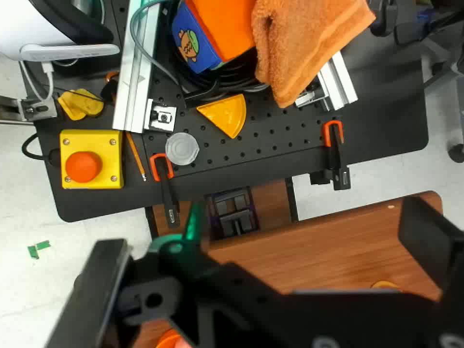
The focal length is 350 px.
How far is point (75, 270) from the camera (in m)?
1.209
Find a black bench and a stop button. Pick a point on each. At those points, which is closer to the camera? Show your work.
Black bench: pixel (271, 159), depth ≈ 53.0 cm
Stop button: pixel (83, 166), depth ≈ 44.3 cm
Comparison: 44.3 < 53.0
Closer: stop button
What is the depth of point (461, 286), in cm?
8.9
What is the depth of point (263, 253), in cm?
54.5
